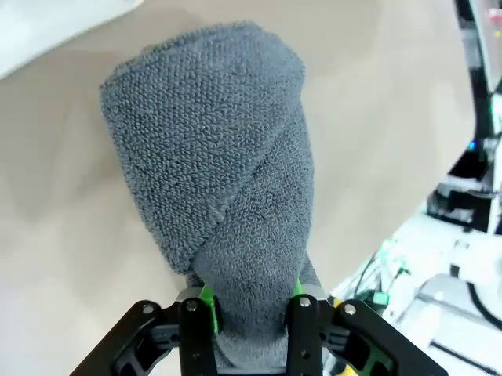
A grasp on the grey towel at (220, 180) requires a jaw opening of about 7 centimetres.
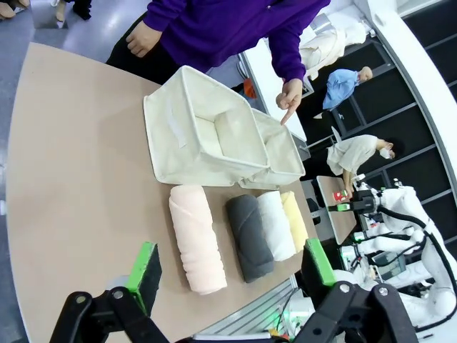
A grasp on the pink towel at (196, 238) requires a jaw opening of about 8 centimetres.
